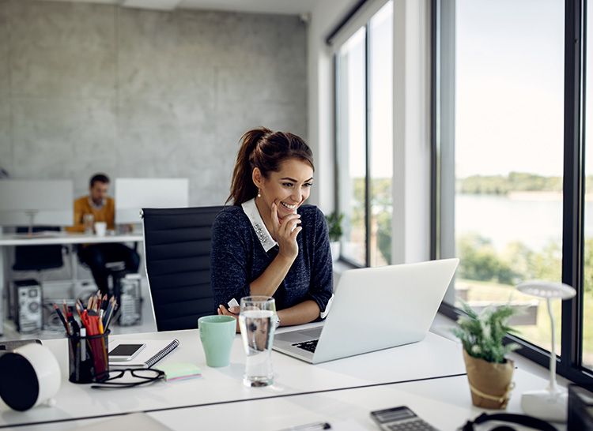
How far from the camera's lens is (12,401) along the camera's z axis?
1017mm

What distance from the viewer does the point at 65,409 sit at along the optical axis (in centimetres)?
102

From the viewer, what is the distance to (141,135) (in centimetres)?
574

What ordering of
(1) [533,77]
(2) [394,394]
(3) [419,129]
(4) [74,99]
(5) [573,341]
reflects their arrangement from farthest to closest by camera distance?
1. (4) [74,99]
2. (3) [419,129]
3. (1) [533,77]
4. (5) [573,341]
5. (2) [394,394]

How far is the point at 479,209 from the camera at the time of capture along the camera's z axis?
268 centimetres

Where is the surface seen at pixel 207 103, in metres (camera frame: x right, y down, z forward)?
(-0.93, -1.17, 5.85)

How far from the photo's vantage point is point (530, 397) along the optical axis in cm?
99

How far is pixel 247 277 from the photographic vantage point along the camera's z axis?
1772 mm

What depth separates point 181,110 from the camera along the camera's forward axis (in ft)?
19.1

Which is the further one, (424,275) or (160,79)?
(160,79)

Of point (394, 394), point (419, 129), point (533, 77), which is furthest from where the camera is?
point (419, 129)

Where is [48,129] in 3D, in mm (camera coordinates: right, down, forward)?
(-2450, -856, 5535)

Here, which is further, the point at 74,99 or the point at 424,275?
the point at 74,99

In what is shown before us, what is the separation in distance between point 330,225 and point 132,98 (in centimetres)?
260

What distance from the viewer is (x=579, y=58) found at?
1.90 meters

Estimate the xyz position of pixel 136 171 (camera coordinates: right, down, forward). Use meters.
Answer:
(-1.64, -0.45, 5.74)

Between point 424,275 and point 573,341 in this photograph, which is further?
point 573,341

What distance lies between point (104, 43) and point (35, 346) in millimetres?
5172

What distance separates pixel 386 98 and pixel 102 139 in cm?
321

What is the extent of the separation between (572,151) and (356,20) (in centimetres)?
268

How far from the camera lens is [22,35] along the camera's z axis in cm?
543

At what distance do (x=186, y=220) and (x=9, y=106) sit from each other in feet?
13.9

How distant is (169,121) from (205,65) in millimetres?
698
